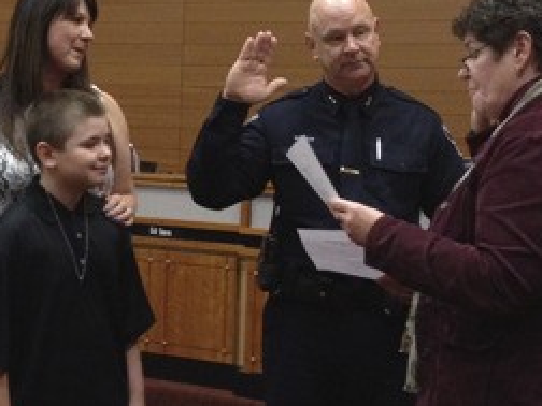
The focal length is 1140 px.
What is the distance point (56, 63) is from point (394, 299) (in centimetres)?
85

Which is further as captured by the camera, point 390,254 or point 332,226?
point 332,226

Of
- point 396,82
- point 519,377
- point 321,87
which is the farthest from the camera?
point 396,82

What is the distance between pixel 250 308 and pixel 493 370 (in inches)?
126

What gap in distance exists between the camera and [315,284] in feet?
7.92

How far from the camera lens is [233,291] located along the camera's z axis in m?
5.00

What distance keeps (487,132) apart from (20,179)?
925 mm

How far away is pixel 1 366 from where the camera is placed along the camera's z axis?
2016 millimetres

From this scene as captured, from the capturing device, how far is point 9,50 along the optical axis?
2337mm

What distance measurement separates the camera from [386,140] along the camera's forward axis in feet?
8.26

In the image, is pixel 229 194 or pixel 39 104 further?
pixel 229 194

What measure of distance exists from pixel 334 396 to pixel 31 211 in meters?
0.78

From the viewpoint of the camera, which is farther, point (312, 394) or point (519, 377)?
point (312, 394)

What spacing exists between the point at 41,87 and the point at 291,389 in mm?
820

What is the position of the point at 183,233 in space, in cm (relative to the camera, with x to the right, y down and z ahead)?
(-39, 13, 514)

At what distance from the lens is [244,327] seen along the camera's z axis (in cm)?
496

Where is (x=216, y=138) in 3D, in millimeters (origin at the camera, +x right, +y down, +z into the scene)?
(-122, -143, 2542)

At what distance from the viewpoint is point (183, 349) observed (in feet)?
17.1

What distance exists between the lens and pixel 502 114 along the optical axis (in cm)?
186

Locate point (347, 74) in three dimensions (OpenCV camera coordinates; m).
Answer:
(0.17, -0.28, 2.51)

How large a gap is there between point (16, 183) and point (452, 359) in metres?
0.97

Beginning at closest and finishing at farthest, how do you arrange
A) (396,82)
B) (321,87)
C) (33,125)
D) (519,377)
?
(519,377), (33,125), (321,87), (396,82)

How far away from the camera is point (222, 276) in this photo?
5023 mm
